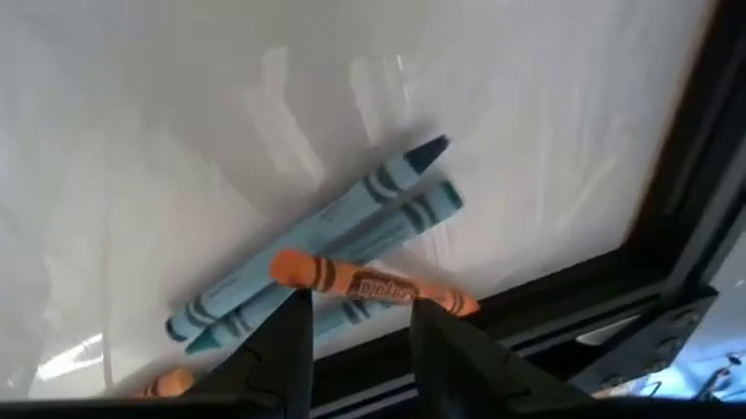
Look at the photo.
Relative to the hand, does the pale teal-blue crayon @ [319, 229] fall on the left or right?
(A) left
(B) right
=> A
Should the end effector go left or right so it's aligned with the black frame rail?
(A) left
(B) right
=> B
Determine if the end effector, advanced 2.9 centimetres along its pointing direction, would still be short of the pale teal-blue crayon @ [319, 229].
(A) No
(B) Yes
=> A
